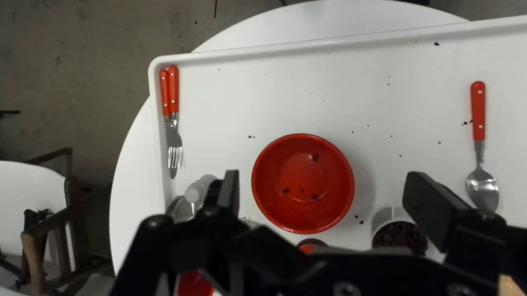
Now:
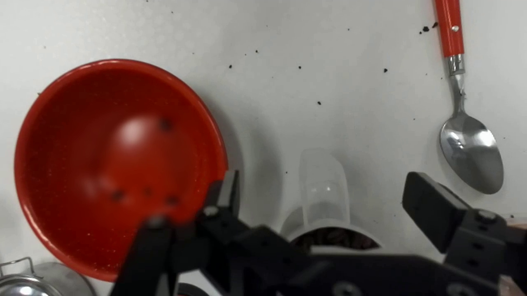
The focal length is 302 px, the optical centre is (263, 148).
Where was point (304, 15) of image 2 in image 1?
[397, 110]
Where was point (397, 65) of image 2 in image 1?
[447, 140]
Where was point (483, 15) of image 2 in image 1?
[499, 119]
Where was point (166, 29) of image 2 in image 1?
[320, 110]
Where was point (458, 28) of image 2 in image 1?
[482, 126]
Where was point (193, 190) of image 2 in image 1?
[325, 193]
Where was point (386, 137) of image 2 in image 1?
[436, 177]
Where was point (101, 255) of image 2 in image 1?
[284, 219]
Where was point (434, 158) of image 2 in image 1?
[462, 191]
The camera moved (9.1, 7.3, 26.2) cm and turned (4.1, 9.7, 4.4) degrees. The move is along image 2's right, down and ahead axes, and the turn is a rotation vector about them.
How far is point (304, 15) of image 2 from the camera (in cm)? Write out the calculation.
In image 1: (397, 110)
Lens distortion: small
Without the rotation = (397, 110) rotated by (-4.1, -9.7, -4.4) degrees = (337, 126)
Disparity in y = 126 - 15 = 111 px
Pixels from centre = 126 - 148 = -22 px
Depth = (focal length * move down - pixels from centre * move ahead) / disparity = (302 * 7.3 - (-22) * 26.2) / 111 = (2204.6 - (-576.4)) / 111 = 2781 / 111 = 25.1 cm
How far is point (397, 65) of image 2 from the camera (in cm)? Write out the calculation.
In image 1: (447, 140)
Lens distortion: small
Without the rotation = (447, 140) rotated by (-4.1, -9.7, -4.4) degrees = (383, 150)
Disparity in y = 150 - 65 = 85 px
Pixels from centre = 150 - 148 = 2 px
Depth = (focal length * move down - pixels from centre * move ahead) / disparity = (302 * 7.3 - 2 * 26.2) / 85 = (2204.6 - 52.4) / 85 = 2152.2 / 85 = 25.3 cm
